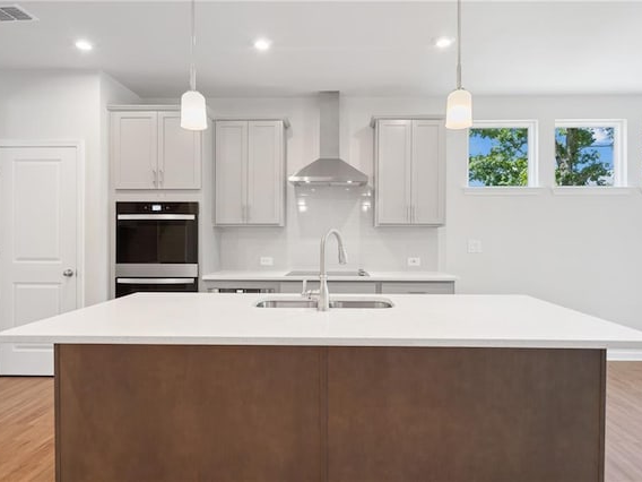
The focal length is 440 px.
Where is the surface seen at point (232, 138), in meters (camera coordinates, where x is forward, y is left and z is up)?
(4.16, 0.84, 0.97)

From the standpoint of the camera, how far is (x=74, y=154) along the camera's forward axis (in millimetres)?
3811

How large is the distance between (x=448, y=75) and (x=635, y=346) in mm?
2992

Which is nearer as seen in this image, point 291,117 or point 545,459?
point 545,459

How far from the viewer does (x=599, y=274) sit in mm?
4406

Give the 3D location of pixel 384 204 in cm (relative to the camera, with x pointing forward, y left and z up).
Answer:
(415, -61, 35)

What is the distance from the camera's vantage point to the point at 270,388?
1.65 m

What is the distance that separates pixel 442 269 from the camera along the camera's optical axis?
14.6 feet

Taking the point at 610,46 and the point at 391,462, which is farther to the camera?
the point at 610,46

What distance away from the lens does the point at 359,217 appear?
176 inches

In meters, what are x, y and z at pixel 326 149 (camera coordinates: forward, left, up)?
(4.32, -0.05, 0.90)

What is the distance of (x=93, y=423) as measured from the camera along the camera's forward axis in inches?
65.6

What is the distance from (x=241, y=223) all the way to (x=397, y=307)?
239 centimetres

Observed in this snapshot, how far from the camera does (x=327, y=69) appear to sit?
3726 mm

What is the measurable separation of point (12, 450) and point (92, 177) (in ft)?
7.11

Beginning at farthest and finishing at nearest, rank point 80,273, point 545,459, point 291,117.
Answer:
point 291,117 > point 80,273 > point 545,459

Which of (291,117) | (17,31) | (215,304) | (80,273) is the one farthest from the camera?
(291,117)

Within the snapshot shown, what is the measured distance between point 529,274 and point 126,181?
397cm

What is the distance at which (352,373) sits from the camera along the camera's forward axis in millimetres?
1646

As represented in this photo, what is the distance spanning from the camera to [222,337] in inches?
60.2

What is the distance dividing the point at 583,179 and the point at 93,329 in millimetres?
4682

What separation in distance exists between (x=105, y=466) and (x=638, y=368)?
14.9 feet

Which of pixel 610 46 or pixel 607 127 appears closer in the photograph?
pixel 610 46
